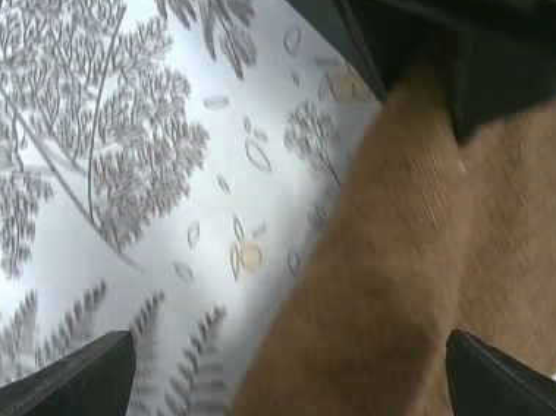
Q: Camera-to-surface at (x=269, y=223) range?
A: ~187 millimeters
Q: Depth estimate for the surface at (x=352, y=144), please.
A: ~191 millimeters
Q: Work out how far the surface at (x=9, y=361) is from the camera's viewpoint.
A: ~174 millimeters
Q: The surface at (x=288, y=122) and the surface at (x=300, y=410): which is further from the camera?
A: the surface at (x=288, y=122)
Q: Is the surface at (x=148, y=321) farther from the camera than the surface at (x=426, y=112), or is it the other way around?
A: the surface at (x=148, y=321)
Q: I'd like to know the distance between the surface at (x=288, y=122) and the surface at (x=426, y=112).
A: ~49 millimeters
